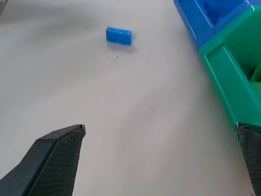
The width across the blue block at (x=119, y=35) works out to 0.018 m.
Measured end to end, the blue block at (x=119, y=35) is approximately 0.034 m.
